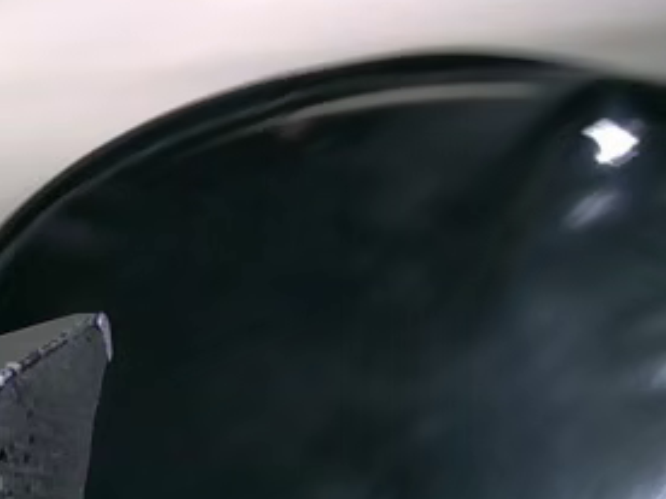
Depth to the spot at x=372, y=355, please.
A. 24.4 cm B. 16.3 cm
B.
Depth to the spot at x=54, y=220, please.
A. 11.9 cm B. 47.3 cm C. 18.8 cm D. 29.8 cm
C.
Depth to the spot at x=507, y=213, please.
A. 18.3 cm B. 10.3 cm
A.
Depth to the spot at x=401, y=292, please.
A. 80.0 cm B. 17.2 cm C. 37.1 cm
B.
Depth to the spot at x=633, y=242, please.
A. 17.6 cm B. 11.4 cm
A.
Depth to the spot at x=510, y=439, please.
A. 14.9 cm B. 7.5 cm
A.
